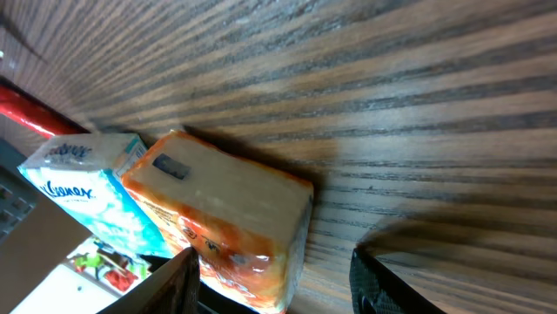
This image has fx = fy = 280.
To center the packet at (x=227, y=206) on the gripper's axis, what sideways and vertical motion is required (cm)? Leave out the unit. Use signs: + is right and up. -1.2, 2.9
